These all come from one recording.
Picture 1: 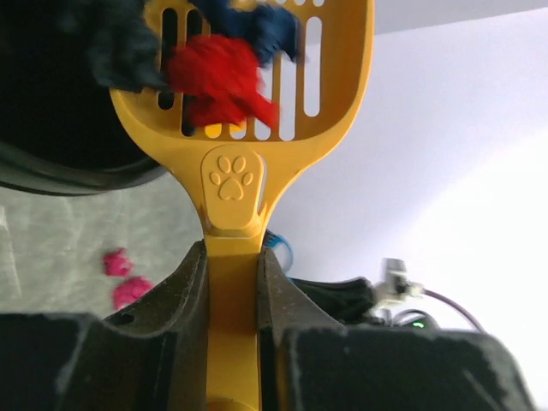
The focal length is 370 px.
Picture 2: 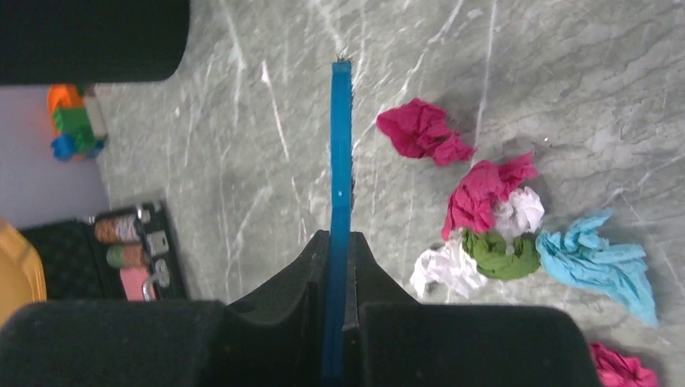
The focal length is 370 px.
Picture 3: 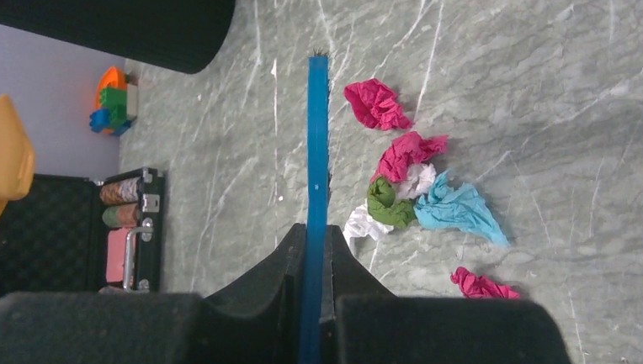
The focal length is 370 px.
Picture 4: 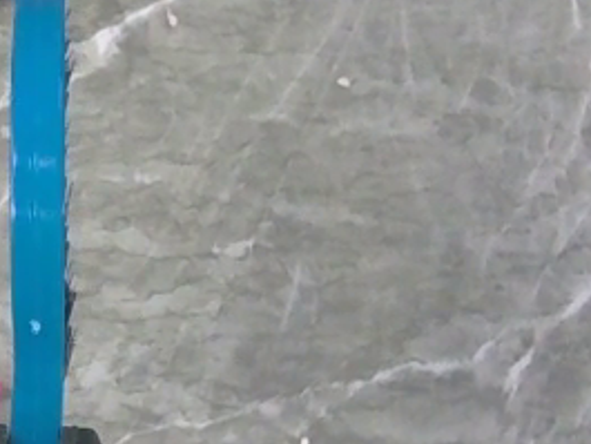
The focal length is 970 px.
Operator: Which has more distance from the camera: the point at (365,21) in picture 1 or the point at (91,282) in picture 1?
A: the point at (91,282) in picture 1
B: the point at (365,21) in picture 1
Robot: A
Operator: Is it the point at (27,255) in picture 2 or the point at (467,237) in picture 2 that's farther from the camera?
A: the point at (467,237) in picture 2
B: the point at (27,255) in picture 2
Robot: B
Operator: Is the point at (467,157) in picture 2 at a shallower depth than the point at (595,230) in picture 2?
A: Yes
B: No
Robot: B
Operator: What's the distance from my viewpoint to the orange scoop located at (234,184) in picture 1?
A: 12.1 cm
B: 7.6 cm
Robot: A
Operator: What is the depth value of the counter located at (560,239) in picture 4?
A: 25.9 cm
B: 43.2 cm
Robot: B
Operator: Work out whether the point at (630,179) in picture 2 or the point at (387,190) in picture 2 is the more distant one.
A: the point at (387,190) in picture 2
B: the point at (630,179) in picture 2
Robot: A
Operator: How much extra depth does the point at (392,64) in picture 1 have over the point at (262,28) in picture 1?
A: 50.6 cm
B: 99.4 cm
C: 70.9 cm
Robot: C
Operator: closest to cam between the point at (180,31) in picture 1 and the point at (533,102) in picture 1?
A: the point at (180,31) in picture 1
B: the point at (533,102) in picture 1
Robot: A
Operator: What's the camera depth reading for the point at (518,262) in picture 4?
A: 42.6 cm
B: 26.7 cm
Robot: A
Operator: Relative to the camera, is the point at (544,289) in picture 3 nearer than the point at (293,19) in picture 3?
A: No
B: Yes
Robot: B
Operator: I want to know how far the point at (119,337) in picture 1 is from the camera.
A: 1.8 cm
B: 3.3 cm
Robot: B
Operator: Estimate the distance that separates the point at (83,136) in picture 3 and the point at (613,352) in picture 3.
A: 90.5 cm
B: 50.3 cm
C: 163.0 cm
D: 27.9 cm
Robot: A
